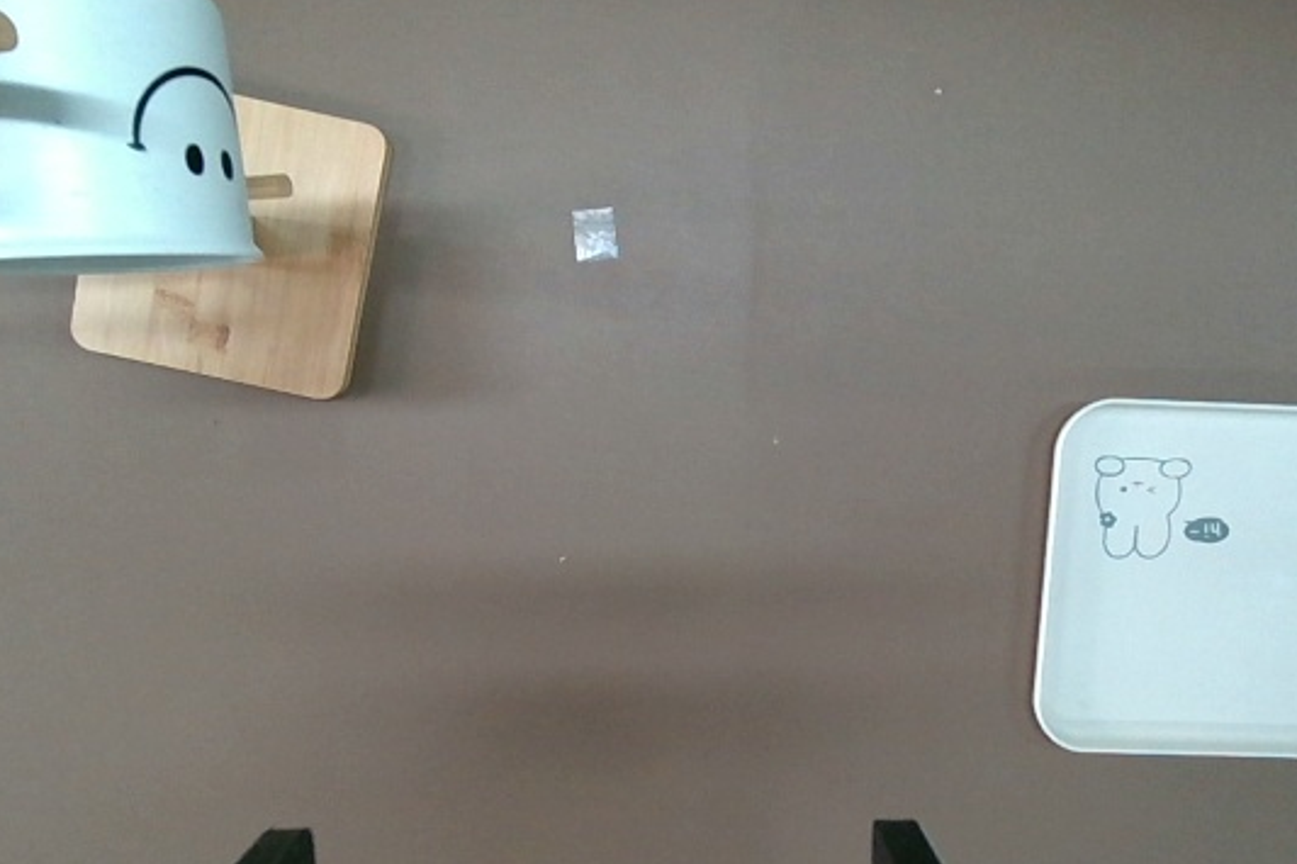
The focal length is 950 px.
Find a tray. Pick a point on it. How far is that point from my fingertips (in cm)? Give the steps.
Where the fingertips would meet: at (600, 846), depth ≈ 16.4 cm
Tray: at (1239, 578), depth ≈ 58.0 cm
Ahead = object depth − fingertip depth = 58.0 − 16.4 = 41.6 cm
Right of the fingertips ≈ 37.0 cm
Down from the fingertips ≈ -0.8 cm
Total distance = √(ahead² + right² + down²) = √(41.6² + 37.0² + (-0.8)²) = 55.7 cm
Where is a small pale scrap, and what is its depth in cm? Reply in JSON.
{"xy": [594, 222], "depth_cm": 55.2}
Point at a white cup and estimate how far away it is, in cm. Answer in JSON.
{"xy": [81, 149], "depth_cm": 26.9}
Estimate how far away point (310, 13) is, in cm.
53.7
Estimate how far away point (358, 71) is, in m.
0.541
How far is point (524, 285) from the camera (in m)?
0.556
